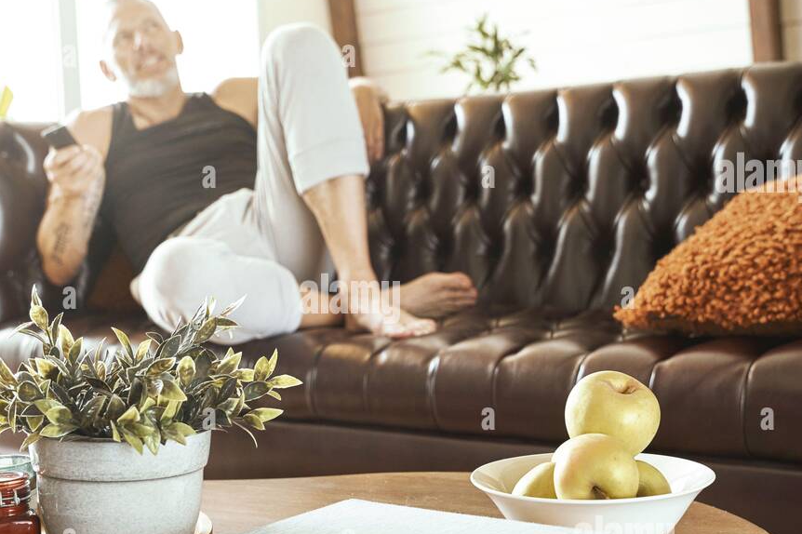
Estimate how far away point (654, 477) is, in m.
0.95
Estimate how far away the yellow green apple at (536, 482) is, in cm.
98.1
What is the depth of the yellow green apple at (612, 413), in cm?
104.1
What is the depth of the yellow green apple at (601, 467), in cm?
93.3
